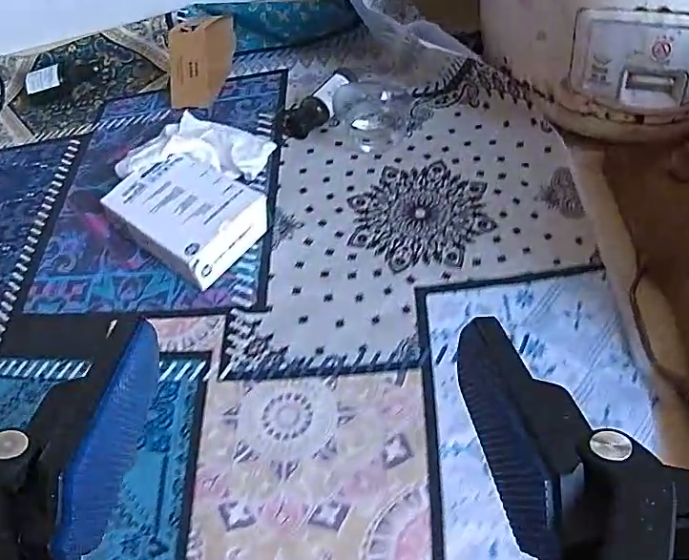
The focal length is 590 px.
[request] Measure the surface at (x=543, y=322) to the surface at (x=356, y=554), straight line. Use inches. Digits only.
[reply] 6.7
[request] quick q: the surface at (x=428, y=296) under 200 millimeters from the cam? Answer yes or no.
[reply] no
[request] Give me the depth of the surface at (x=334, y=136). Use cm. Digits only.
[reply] 46.7
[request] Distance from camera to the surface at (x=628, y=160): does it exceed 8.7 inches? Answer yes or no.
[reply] yes
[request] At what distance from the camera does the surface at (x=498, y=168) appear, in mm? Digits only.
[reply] 420
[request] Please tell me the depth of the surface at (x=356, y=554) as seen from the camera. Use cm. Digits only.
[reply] 27.9
